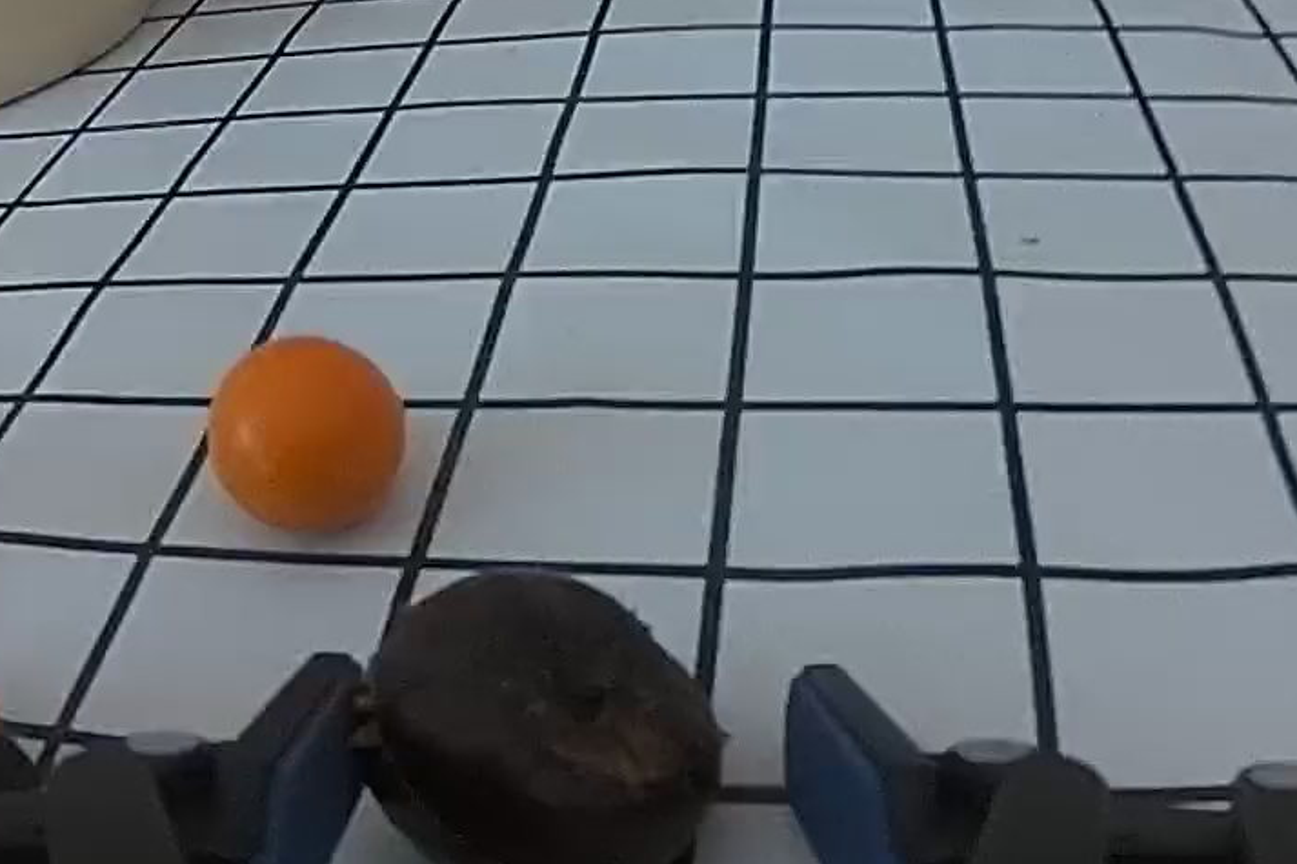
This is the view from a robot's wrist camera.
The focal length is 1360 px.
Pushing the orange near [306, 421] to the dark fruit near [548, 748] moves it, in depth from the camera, closer
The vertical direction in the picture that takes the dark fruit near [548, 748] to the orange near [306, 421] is up.
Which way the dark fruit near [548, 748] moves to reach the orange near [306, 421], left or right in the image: left.
